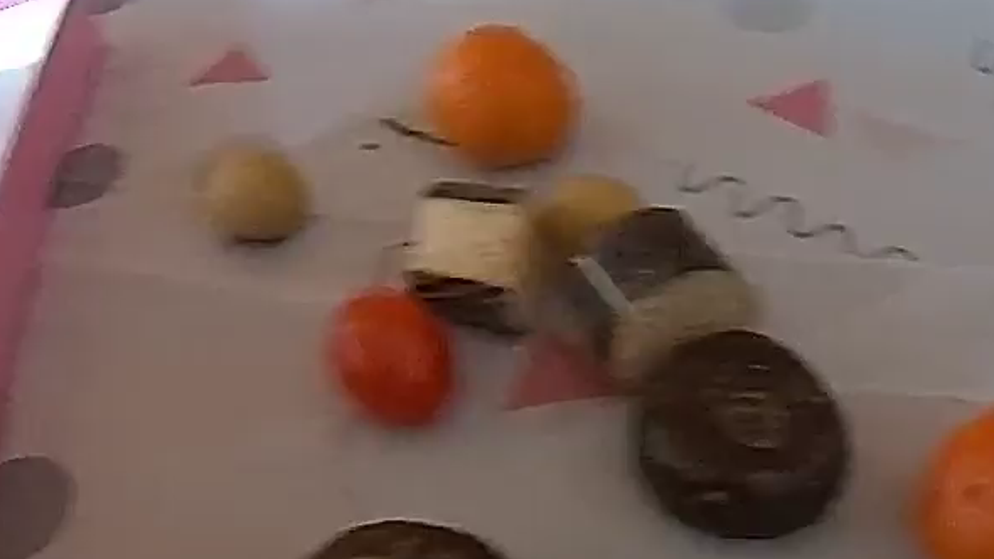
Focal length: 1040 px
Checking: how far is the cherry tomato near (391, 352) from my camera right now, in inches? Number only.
8.4
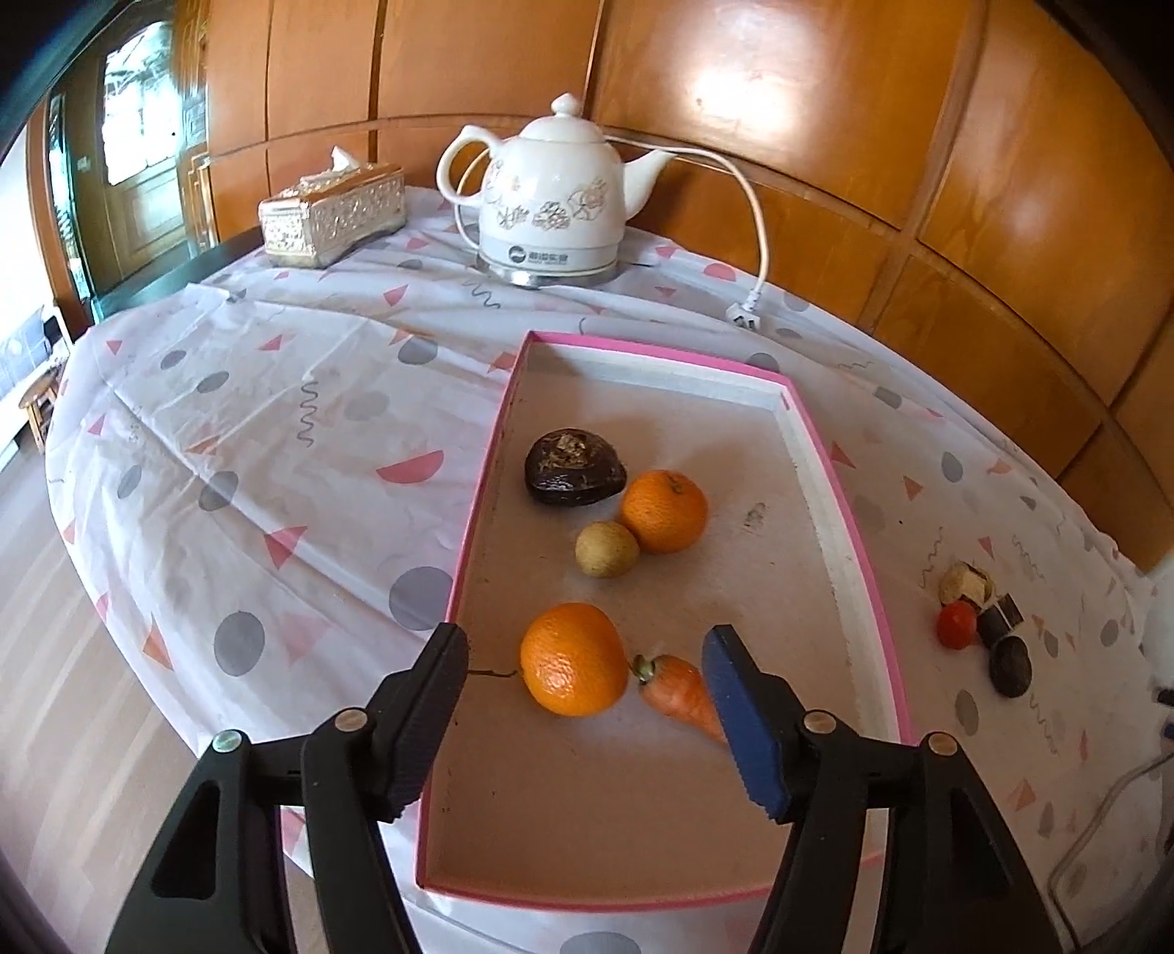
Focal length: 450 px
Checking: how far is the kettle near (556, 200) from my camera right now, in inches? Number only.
12.8
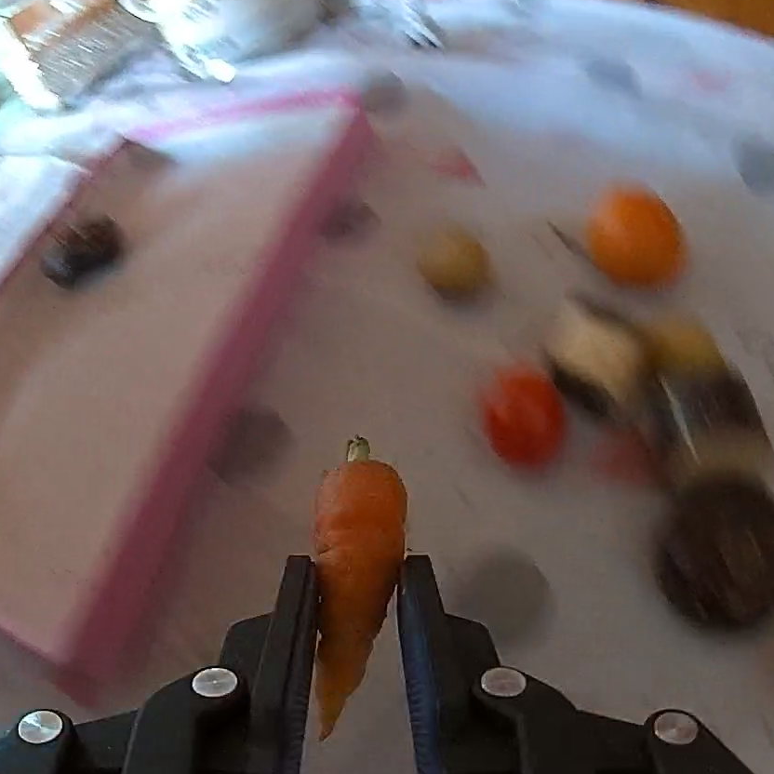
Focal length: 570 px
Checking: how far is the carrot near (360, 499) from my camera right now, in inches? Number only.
4.6
